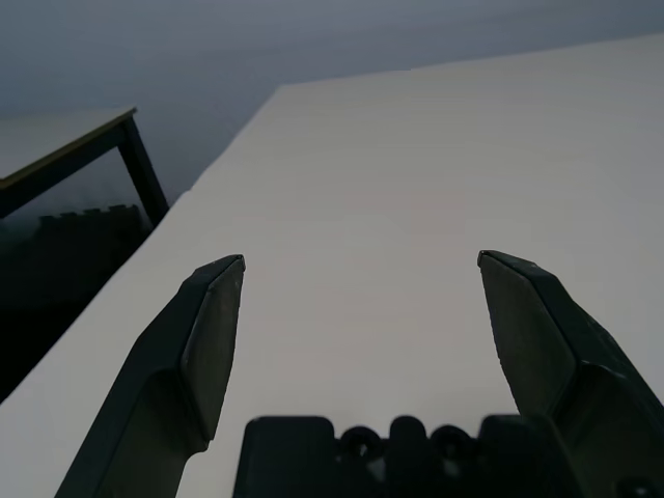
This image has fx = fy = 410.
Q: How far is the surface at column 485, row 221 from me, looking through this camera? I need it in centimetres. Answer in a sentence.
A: In camera coordinates, the surface at column 485, row 221 has a depth of 36.0 centimetres.
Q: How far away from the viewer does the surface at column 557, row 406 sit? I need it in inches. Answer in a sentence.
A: The distance from the camera to the surface at column 557, row 406 is 3.2 inches.
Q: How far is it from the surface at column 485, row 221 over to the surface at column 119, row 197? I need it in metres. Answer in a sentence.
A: distance from the surface at column 485, row 221 to the surface at column 119, row 197 is roughly 1.391 metres
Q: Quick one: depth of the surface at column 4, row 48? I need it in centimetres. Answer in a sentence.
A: From where the picture was taken, the surface at column 4, row 48 is about 108.9 centimetres away.
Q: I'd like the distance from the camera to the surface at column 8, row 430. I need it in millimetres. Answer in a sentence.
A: The distance between the lens and the surface at column 8, row 430 is 238 millimetres.
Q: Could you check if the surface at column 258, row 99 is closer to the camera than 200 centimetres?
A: yes
